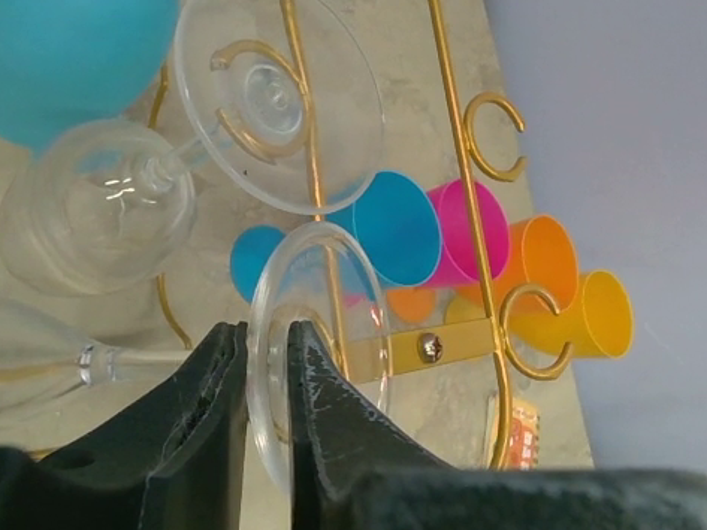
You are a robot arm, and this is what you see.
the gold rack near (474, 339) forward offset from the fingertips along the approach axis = 38 mm.
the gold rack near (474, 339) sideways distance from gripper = Right: 67 mm.
